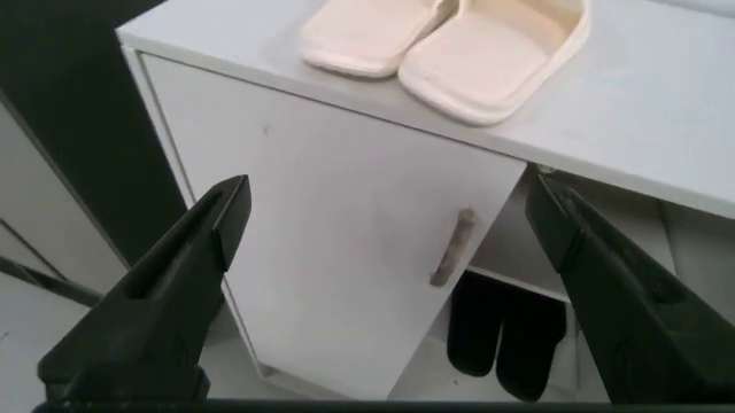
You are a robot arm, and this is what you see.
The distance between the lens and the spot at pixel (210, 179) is 383 millimetres.
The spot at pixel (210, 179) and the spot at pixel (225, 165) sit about 34 millimetres from each other.
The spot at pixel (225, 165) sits 362 millimetres from the camera.
